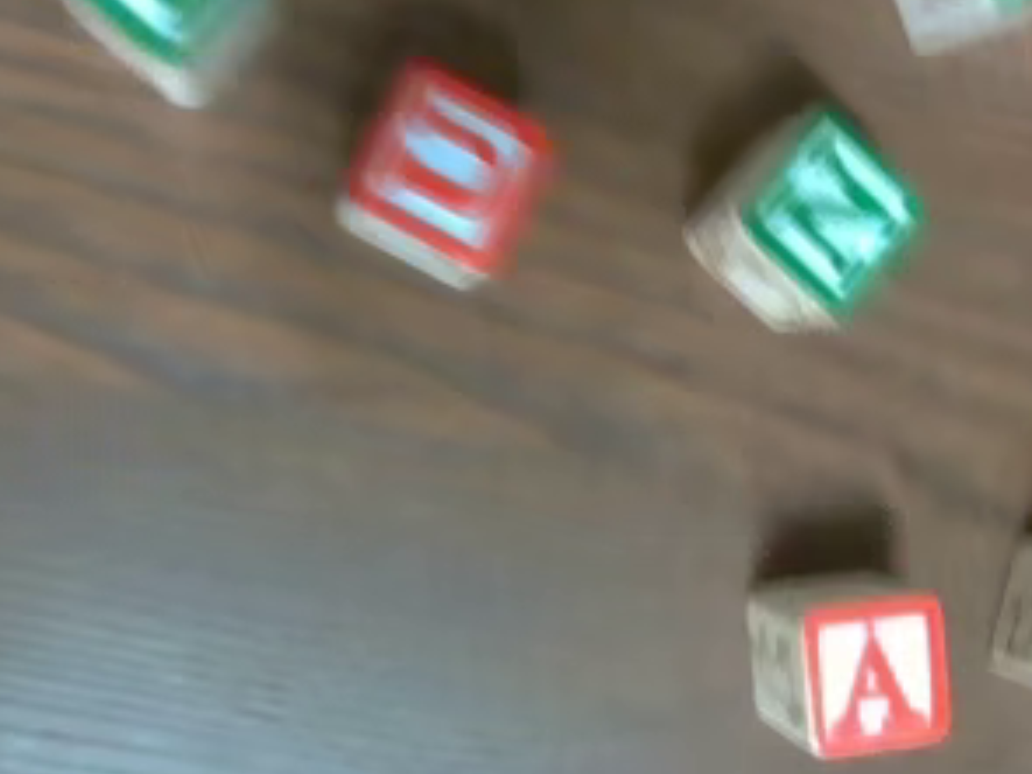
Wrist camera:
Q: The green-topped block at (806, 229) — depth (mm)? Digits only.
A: 221
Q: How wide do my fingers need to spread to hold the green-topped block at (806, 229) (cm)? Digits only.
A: 3.9
